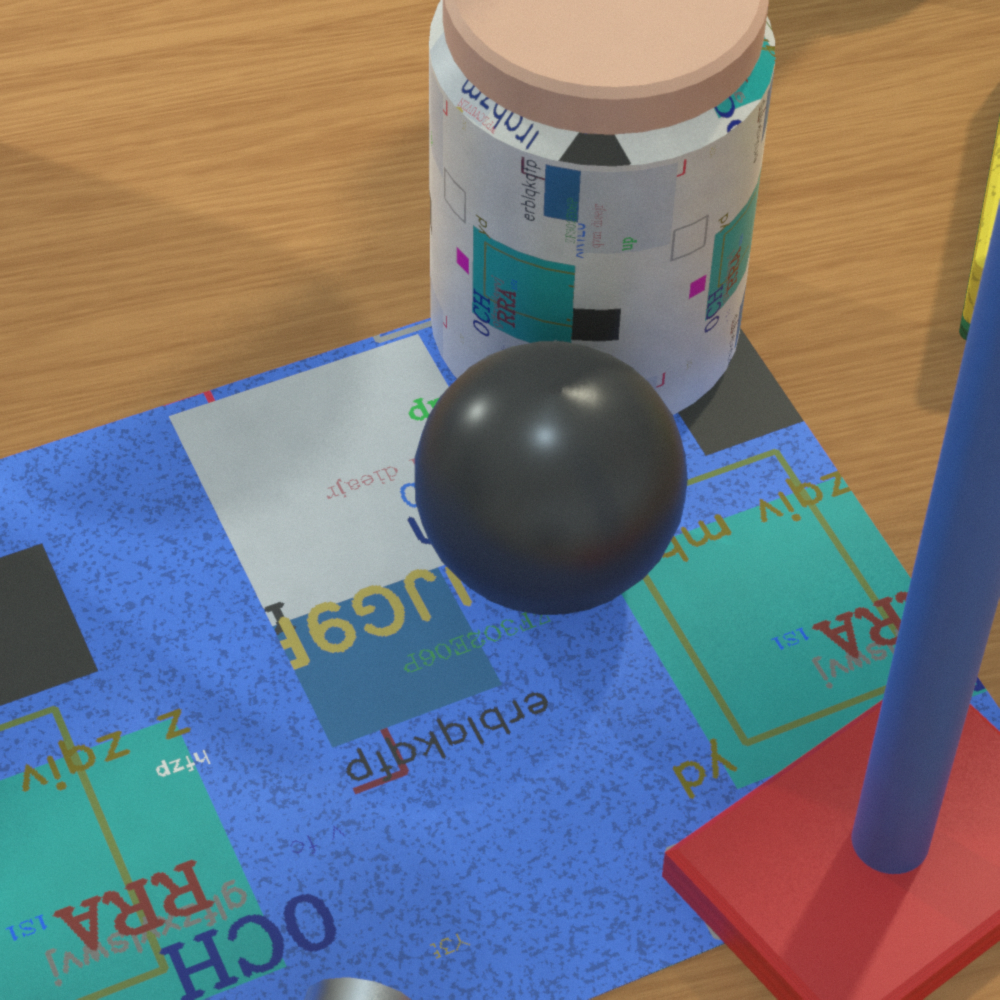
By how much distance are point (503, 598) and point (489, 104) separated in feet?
0.384

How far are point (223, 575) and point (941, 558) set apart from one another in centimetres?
22.1

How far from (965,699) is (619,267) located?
151 mm

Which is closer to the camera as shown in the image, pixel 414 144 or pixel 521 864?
pixel 521 864

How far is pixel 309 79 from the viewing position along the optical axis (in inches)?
30.91

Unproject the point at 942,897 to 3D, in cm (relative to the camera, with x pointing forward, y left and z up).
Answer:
(60.3, -10.0, -9.0)

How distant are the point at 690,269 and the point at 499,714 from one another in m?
0.119

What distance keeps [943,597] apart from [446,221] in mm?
196

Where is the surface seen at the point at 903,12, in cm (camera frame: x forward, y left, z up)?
(80.7, -12.2, 14.7)

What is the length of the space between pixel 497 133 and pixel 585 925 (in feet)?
0.606

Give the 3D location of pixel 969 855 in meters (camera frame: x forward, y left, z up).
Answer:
(0.610, -0.107, -0.081)

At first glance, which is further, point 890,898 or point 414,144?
point 414,144

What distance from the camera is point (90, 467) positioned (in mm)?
694

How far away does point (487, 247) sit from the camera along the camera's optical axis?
0.655 metres

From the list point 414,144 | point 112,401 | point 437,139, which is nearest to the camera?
point 437,139

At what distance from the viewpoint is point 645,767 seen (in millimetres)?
640

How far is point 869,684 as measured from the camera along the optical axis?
656 mm

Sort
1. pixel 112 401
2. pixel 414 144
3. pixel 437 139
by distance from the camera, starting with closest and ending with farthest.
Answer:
pixel 437 139, pixel 112 401, pixel 414 144

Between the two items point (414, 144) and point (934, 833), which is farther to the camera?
point (414, 144)

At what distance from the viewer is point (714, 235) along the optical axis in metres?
0.653

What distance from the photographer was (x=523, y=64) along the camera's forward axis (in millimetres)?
611

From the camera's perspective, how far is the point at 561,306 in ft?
2.161

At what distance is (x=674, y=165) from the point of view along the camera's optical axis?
2.045 ft
